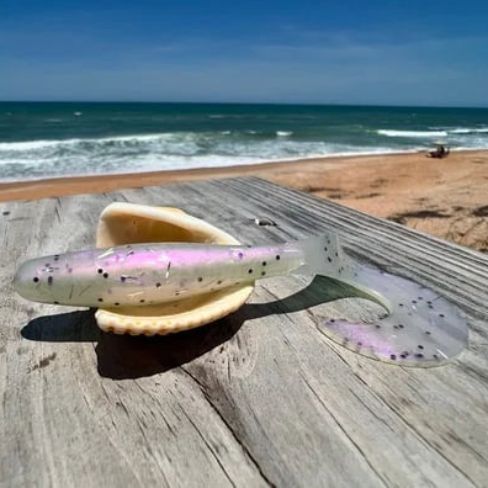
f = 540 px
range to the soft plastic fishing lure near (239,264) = 11.4 centimeters
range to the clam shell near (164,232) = 13.2 centimeters
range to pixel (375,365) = 10.9 centimeters
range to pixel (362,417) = 9.6 centimeters
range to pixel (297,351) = 11.4 centimeters
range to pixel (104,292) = 10.4 centimeters
